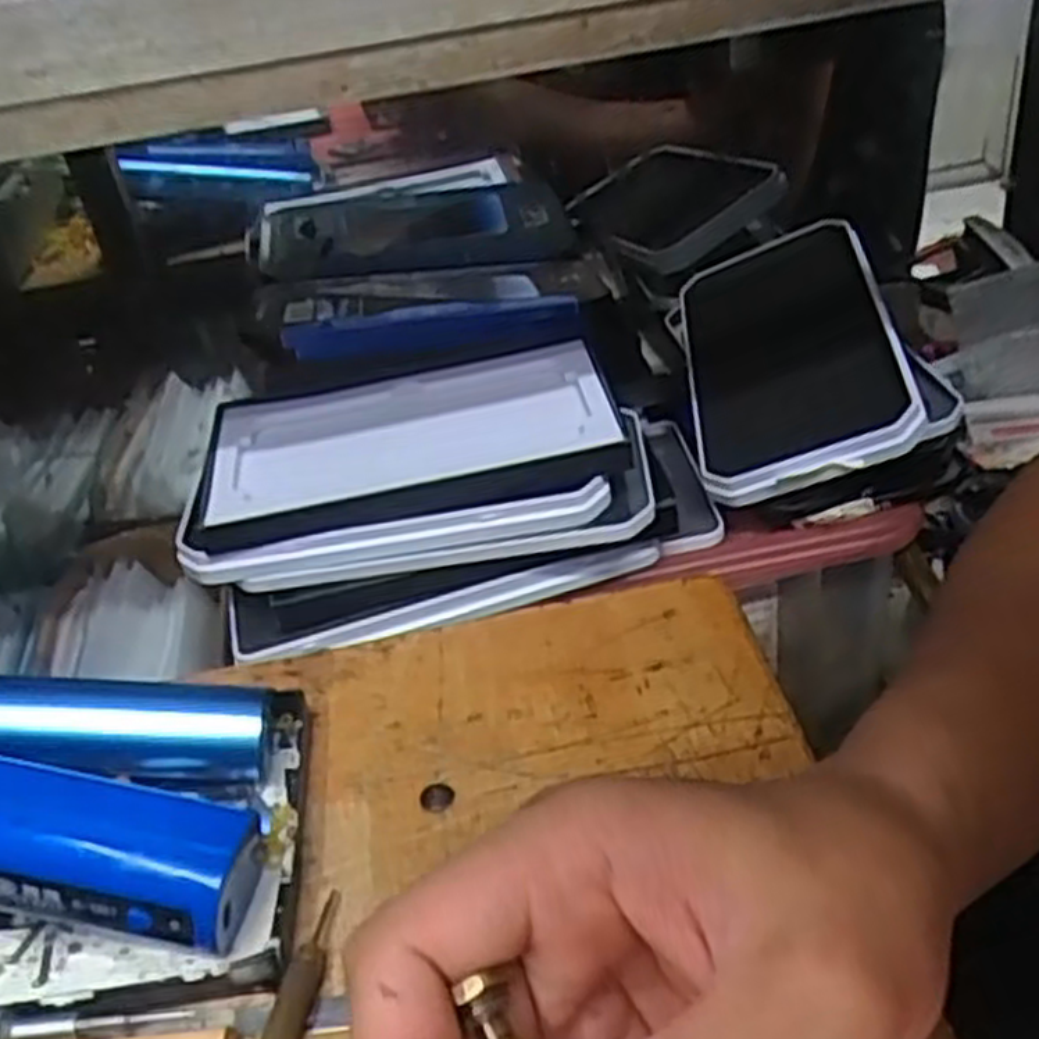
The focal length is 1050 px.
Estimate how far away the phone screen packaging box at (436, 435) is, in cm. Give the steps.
Edges: (200, 485), (615, 404)
Real size ≈ 17.7 cm
Size in the image = √((615 − 200)² + (485 − 404)²) = 423 px
Depth = focal length × real size ÷ size in the image = 1050 × 17.7 ÷ 423 = 43.9 cm
